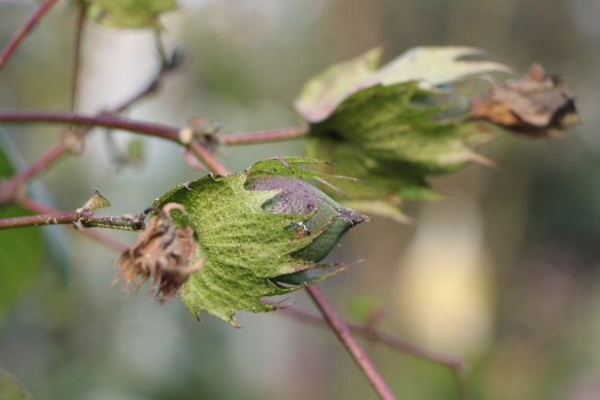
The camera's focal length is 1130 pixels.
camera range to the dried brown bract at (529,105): 0.31 m
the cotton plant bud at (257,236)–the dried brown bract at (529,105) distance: 0.11 m
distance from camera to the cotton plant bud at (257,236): 0.23 m
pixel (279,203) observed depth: 0.23 m
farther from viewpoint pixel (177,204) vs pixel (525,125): pixel (525,125)
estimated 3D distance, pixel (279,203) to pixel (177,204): 0.02 m
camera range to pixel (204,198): 0.23 m
